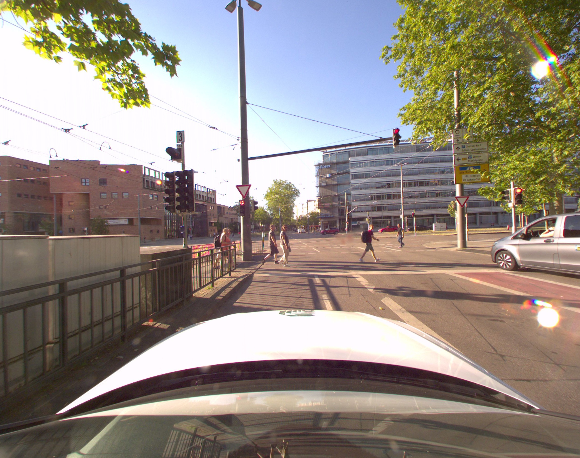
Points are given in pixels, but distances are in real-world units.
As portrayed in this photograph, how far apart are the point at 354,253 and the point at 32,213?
265ft

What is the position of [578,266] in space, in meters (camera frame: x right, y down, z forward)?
(7.15, 0.96, 5.45)

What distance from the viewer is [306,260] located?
423 inches

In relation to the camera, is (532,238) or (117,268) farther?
(532,238)

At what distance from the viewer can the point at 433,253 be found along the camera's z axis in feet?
40.3

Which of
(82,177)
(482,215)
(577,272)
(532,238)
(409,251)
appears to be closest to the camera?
(577,272)

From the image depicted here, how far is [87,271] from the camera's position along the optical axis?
2590mm

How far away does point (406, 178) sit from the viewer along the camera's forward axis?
202ft

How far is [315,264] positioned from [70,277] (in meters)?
7.91

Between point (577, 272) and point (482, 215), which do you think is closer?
point (577, 272)

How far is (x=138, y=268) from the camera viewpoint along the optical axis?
335 cm

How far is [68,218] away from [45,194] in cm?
1114

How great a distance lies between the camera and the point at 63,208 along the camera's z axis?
179ft

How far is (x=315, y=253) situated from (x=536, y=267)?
9.21m

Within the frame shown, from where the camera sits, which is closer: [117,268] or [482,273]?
[117,268]

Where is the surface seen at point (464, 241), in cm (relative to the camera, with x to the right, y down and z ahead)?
(1474, 120, 1880)

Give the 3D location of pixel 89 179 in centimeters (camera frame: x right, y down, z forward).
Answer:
(-5196, -1217, 5518)

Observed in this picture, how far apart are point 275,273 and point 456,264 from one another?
7194mm

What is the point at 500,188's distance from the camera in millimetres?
13789

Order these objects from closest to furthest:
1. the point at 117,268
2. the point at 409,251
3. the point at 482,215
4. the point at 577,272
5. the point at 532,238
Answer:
1. the point at 117,268
2. the point at 577,272
3. the point at 532,238
4. the point at 409,251
5. the point at 482,215

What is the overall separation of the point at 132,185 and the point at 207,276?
217ft

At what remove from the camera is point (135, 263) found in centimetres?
309

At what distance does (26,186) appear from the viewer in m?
53.5
